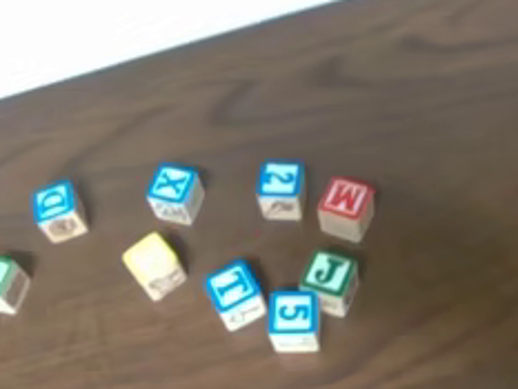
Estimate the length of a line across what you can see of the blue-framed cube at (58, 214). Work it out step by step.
Physical size ≈ 4.3 cm
Endpoints: (49, 185), (67, 239)
Size in pixels = sqrt((67 - 49)^2 + (239 - 185)^2) = 57 px
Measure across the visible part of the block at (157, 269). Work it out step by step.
Physical size ≈ 3.9 cm
Endpoints: (138, 244), (172, 288)
Size in pixels = sqrt((172 - 138)^2 + (288 - 244)^2) = 56 px
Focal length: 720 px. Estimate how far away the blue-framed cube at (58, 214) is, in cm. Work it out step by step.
Depth = focal length * physical size / size in pixels = 720 * 4.3 / 57 = 54.3 cm
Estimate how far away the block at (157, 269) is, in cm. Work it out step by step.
Depth = focal length * physical size / size in pixels = 720 * 3.9 / 56 = 50.1 cm
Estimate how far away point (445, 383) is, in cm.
45.3
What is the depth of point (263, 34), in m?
0.625
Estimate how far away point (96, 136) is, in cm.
60.2
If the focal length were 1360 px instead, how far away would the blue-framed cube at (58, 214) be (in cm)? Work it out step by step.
Depth = focal length * physical size / size in pixels = 1360 * 4.3 / 57 = 102.6 cm
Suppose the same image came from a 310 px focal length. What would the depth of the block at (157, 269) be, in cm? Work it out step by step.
Depth = focal length * physical size / size in pixels = 310 * 3.9 / 56 = 21.6 cm
